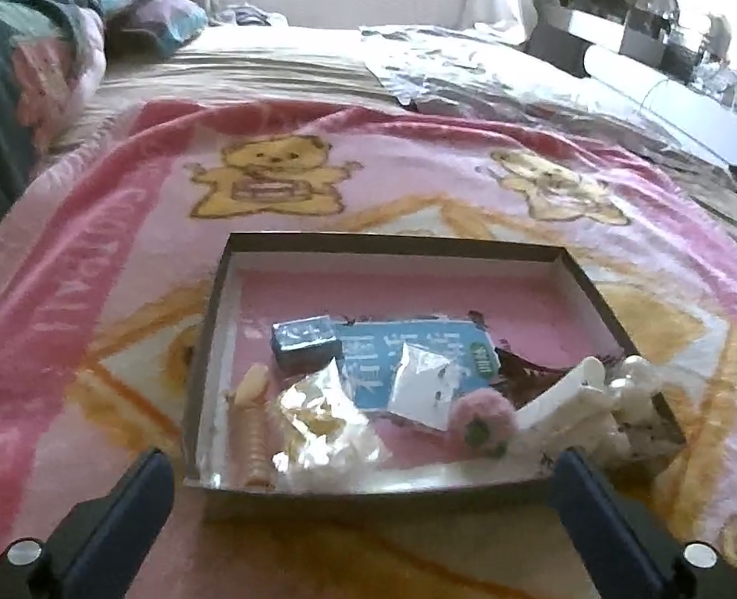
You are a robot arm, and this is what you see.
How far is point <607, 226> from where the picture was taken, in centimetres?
It's roughly 55 centimetres from the lens.
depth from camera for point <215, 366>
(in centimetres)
Estimated at 30 centimetres.
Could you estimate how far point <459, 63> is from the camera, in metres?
1.21 metres or so.
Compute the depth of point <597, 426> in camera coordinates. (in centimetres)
The camera is 25 centimetres from point <597, 426>.
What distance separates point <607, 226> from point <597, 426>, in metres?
Best guess: 0.38 metres.
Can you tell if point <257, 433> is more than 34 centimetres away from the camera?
nope
